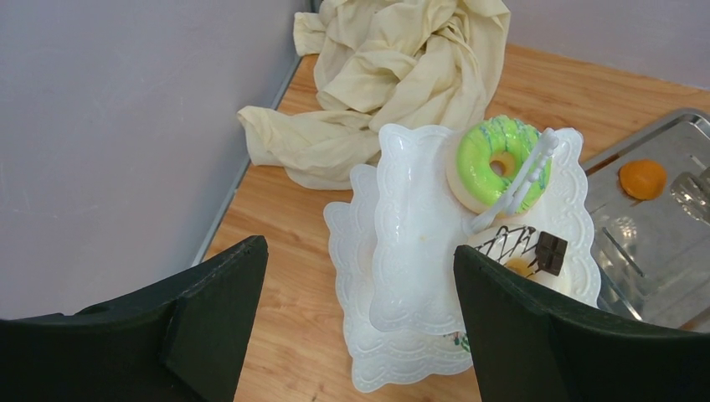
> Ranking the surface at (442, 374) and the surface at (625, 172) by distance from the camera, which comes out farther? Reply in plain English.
the surface at (625, 172)
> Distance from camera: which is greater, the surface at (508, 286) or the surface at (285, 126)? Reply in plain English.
The surface at (285, 126) sits farther back.
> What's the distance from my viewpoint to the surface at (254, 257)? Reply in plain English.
0.133 m, roughly.
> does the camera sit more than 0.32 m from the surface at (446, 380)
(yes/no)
Yes.
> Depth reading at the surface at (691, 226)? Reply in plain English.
Looks like 0.506 m.
